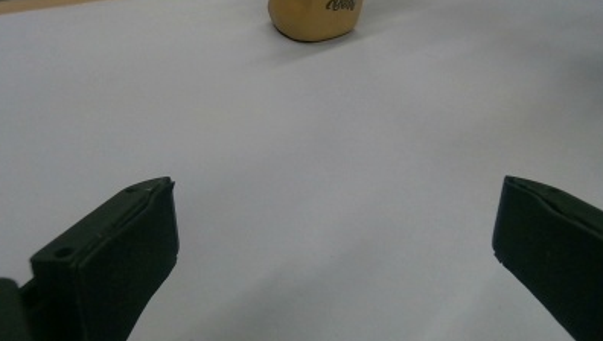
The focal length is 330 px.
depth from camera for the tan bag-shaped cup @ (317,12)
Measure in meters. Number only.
0.270

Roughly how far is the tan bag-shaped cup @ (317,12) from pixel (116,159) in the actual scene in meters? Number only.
0.191

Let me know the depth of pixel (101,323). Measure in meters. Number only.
0.062

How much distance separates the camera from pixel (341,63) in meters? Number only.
0.273

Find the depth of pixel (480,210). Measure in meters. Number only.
0.176

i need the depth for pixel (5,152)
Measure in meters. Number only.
0.178

